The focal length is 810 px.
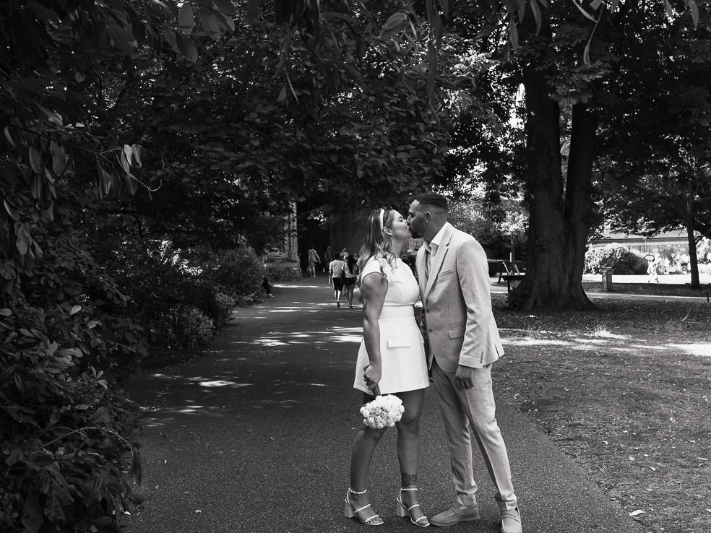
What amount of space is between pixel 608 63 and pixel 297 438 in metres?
12.5

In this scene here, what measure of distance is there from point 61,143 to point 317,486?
11.1ft

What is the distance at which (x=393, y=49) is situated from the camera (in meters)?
7.18

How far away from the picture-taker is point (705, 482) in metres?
5.67

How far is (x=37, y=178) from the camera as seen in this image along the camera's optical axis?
9.95ft

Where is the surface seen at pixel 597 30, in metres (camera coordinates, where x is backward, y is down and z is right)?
(-16.77, -4.90, 5.02)

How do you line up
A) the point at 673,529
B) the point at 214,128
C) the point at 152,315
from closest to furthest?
the point at 673,529 < the point at 214,128 < the point at 152,315

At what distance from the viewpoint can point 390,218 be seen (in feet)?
16.5

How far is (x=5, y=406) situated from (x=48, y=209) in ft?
5.62

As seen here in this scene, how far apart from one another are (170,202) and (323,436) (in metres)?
3.84

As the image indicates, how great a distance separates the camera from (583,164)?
20.9 metres

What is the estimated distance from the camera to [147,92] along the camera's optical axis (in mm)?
8340

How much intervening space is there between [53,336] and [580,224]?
1750 cm

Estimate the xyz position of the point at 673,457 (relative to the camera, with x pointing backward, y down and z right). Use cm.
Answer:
(-638, 149, 247)

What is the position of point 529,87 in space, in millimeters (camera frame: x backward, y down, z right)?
(-20327, -4504, 4365)

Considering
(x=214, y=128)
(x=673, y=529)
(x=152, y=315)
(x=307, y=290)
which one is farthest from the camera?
(x=307, y=290)

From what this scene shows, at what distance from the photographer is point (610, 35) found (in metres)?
16.9

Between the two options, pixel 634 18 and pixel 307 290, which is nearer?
pixel 634 18

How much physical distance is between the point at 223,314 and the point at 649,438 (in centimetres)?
1039

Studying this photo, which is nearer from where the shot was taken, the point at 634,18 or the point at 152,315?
the point at 152,315

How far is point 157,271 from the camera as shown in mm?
11503

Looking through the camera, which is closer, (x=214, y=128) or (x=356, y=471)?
(x=356, y=471)

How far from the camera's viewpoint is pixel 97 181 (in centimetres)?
336
